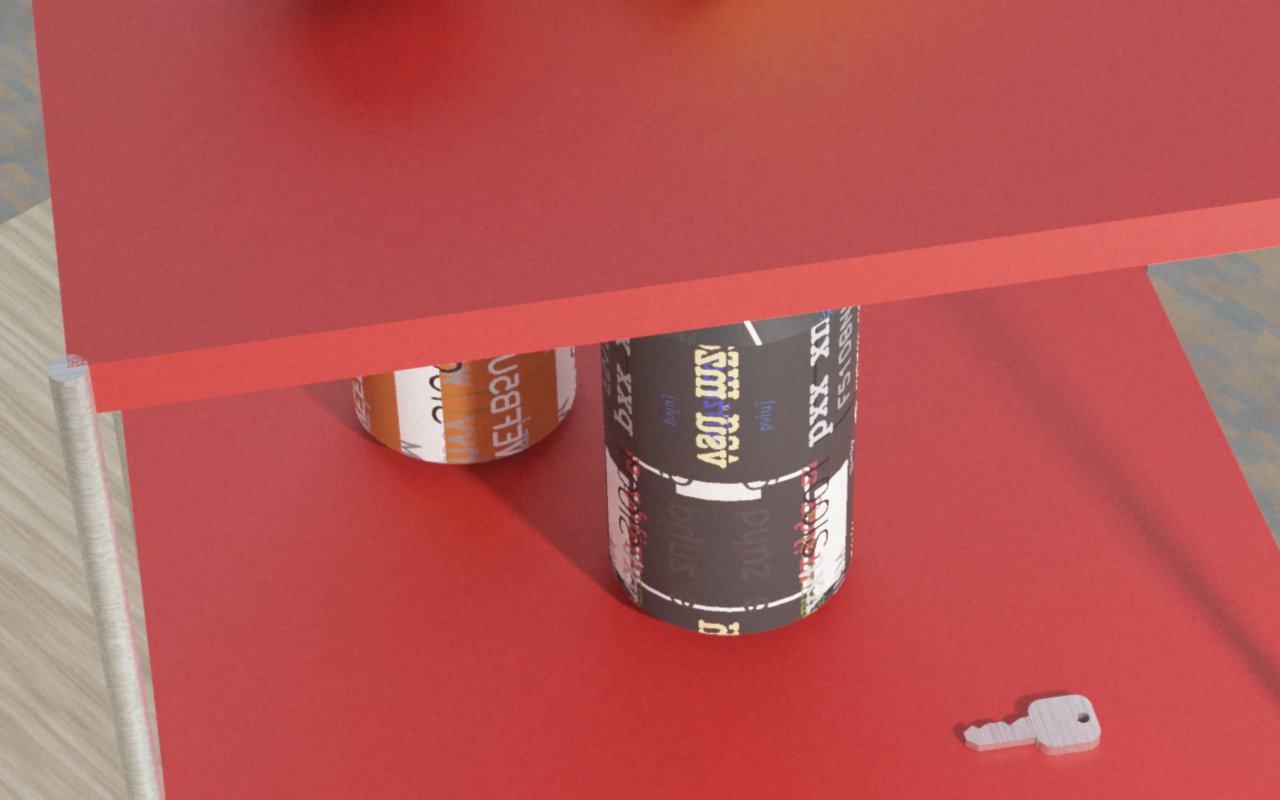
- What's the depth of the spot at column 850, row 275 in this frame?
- 0.726 metres
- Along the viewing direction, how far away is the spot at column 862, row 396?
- 1.067 metres
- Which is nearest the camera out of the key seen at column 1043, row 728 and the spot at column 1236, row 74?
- the spot at column 1236, row 74
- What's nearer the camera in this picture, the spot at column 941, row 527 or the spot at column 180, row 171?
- the spot at column 180, row 171
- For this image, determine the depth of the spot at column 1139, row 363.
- 1.076 metres
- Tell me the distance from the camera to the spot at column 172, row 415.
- 1.067 metres
